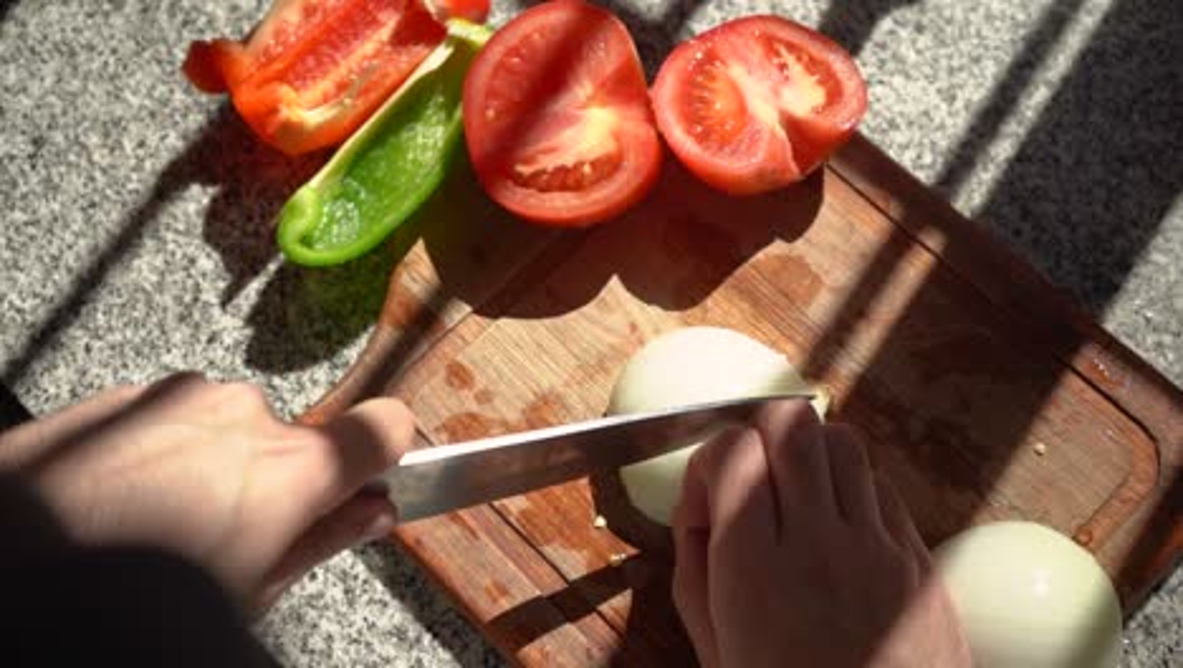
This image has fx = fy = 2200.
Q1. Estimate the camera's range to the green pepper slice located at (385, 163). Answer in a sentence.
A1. The estimated depth of the green pepper slice located at (385, 163) from the camera is 96.2 centimeters.

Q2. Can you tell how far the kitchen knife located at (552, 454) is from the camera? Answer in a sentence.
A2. Relative to the camera, the kitchen knife located at (552, 454) sits at a depth of 86.9 centimeters.

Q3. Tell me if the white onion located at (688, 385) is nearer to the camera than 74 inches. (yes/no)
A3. Yes.

